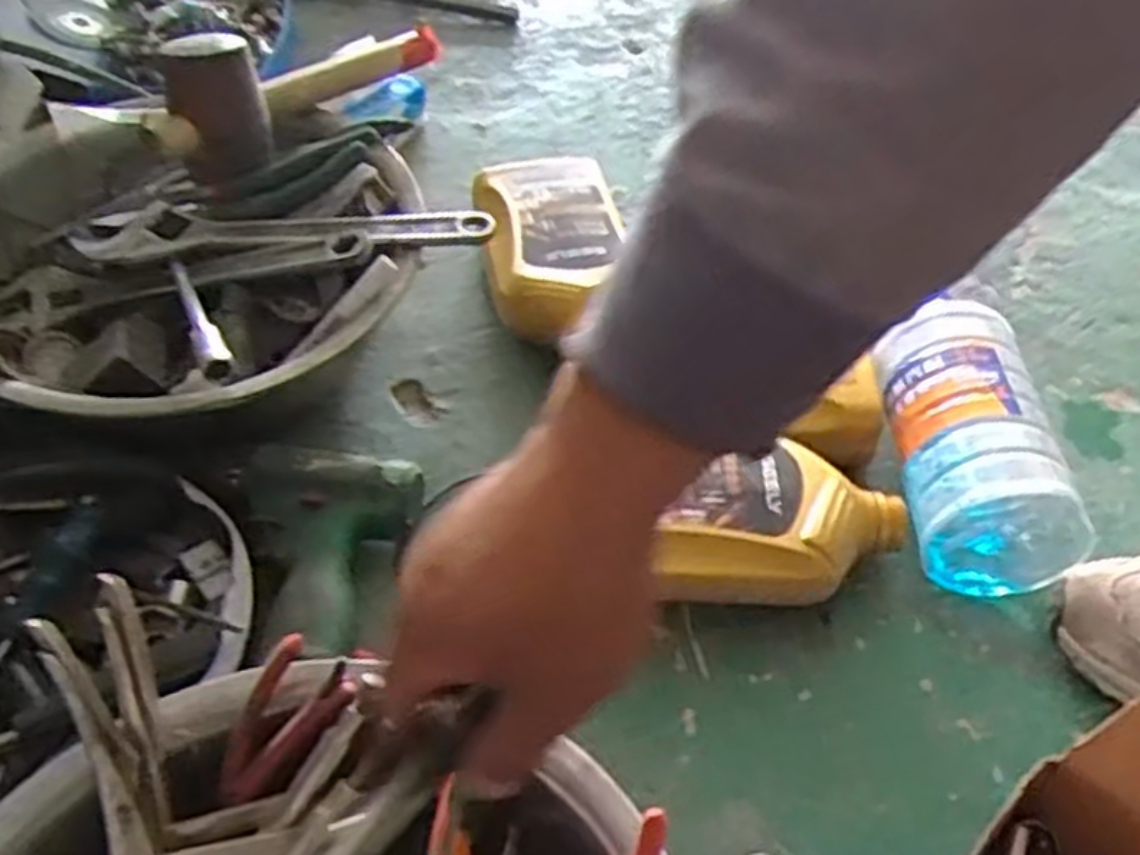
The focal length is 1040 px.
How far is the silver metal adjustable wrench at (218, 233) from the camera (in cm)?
74.7
